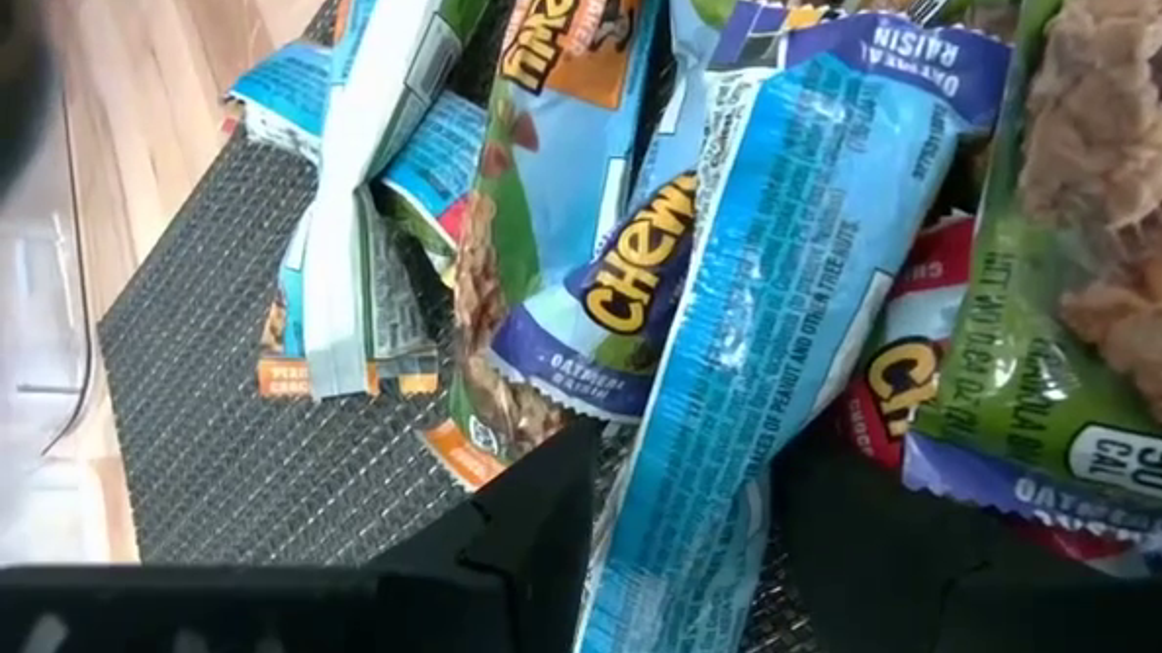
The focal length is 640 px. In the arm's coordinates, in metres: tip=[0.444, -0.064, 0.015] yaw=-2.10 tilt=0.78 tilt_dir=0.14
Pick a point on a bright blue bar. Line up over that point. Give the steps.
Bright blue bar: pixel (754, 354)
Where the gripper would land: (689, 452)
Gap right in the picture ≈ 0.020 m
Gap up in the picture ≈ 0.012 m
Picture right, in the arm's axes = (cos(yaw), sin(yaw)) = (cos(-2.10), sin(-2.10)) = (-0.505, -0.863)
Picture up, in the arm's axes = (-sin(yaw), cos(yaw)) = (0.863, -0.505)
Move = gap right * picture right + gap up * picture up = 0.020 * (-0.505, -0.863) + 0.012 * (0.863, -0.505) = (0.000, -0.023) m
Goal = tip + move = (0.444, -0.064) + (0.000, -0.023) = (0.444, -0.087) m
Length of the move = sqrt(0.000^2 + (-0.023)^2) = 0.023 m
Lined up before the move (within 0.02 m)? 0.023 >= 0.02, so no
